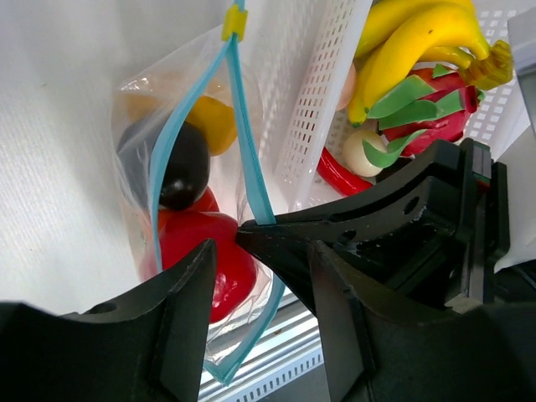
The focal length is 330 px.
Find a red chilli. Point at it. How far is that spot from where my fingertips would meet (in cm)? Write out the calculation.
Where the fingertips would meet: at (265, 246), depth: about 14.9 cm
Red chilli: at (335, 174), depth: about 36.8 cm
Forward = object depth - fingertip depth = 36.8 - 14.9 = 21.9 cm
Right of the fingertips: about 7.6 cm
Down from the fingertips: about -5.2 cm
Distance = sqrt(forward^2 + right^2 + down^2) = sqrt(21.9^2 + 7.6^2 + (-5.2)^2) = 23.8 cm
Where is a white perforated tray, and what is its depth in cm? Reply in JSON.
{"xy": [322, 92], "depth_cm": 24.7}
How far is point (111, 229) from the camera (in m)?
0.301
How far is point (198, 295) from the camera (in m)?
0.106
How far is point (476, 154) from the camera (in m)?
0.130
